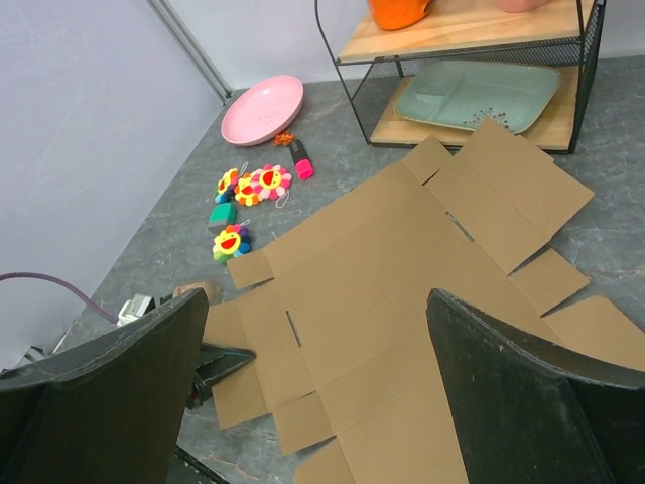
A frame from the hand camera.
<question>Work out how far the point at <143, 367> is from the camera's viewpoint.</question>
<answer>0.097 m.</answer>
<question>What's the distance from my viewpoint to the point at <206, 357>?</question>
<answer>0.498 m.</answer>
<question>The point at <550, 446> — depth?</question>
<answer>0.071 m.</answer>
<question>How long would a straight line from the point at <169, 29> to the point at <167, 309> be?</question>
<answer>0.955 m.</answer>
